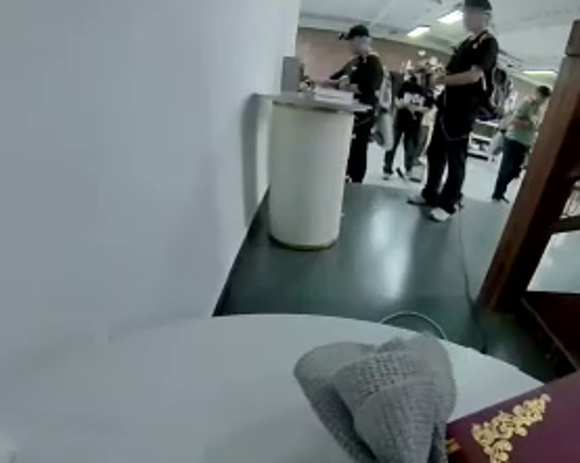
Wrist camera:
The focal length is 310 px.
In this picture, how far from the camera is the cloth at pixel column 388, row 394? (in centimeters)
9.3

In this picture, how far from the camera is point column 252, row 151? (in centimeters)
180.6

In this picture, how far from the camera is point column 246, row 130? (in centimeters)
161.9

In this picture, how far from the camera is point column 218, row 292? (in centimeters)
120.0

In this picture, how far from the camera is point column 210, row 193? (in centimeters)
113.3

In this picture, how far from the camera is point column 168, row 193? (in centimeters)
79.6

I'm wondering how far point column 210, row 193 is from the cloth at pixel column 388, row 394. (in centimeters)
109.7

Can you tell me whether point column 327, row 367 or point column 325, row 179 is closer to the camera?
point column 327, row 367

